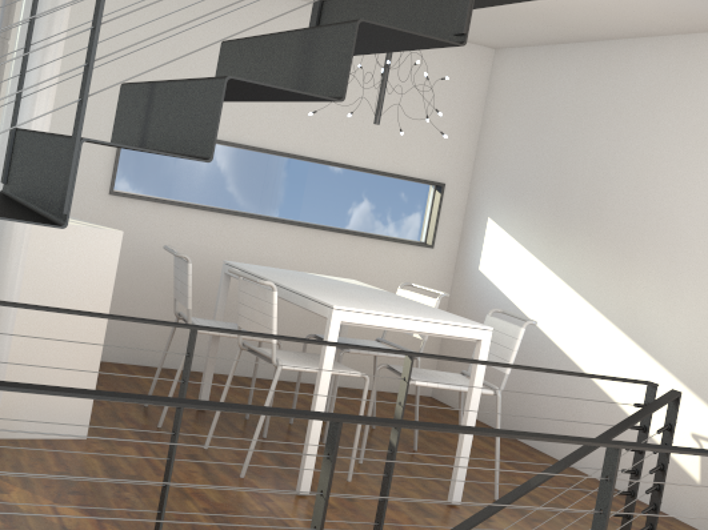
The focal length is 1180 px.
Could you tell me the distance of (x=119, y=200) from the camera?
647cm

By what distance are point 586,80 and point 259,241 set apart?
2.05 m

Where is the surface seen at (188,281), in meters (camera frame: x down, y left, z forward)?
(0.07, 0.72, 5.18)

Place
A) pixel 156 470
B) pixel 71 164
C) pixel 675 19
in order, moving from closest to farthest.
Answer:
1. pixel 71 164
2. pixel 156 470
3. pixel 675 19

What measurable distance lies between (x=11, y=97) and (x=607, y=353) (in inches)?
131

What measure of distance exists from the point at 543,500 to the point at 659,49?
2287 mm

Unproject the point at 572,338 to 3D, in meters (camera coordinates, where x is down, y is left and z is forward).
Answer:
(0.38, -1.13, 6.13)

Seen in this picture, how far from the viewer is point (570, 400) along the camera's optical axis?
6080mm

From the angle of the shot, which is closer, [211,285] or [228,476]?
[228,476]

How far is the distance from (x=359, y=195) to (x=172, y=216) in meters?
1.18

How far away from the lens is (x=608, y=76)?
6.15 metres

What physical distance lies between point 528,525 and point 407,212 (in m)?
2.96

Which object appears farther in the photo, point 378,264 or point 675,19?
point 378,264

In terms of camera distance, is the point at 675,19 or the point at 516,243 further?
the point at 516,243

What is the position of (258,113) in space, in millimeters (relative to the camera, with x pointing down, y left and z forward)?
(-865, 548, 6724)

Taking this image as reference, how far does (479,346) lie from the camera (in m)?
4.72

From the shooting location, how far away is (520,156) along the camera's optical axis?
6833 millimetres

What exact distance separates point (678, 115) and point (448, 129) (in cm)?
189

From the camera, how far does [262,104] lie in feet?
22.1

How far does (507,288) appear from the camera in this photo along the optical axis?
6.77m

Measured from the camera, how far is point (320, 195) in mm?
7036

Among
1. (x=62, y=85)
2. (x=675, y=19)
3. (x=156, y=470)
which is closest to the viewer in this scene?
(x=156, y=470)

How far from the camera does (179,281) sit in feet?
17.6
